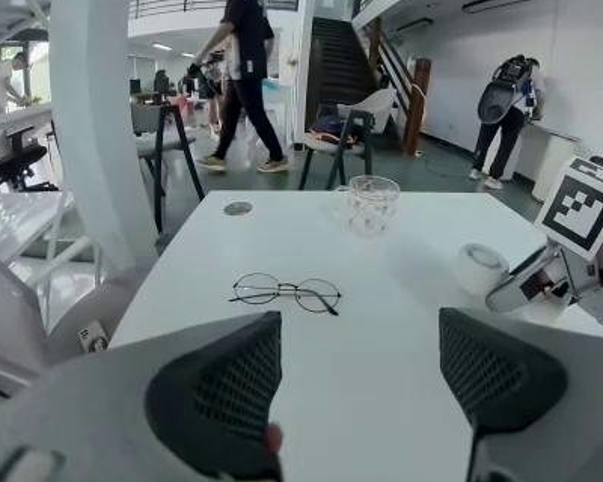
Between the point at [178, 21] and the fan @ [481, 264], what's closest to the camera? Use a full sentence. When the point at [178, 21] and the fan @ [481, 264] are compared by distance to the camera, the closer is the fan @ [481, 264].
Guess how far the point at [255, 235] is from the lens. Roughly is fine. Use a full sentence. Relative to the camera, the point at [255, 235] sits at a depth of 40cm.
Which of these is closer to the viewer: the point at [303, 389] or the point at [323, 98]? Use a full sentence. Of the point at [303, 389] and the point at [323, 98], the camera is closer to the point at [303, 389].
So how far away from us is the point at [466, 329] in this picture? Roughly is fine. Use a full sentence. The point at [466, 329] has a depth from the camera of 7cm.
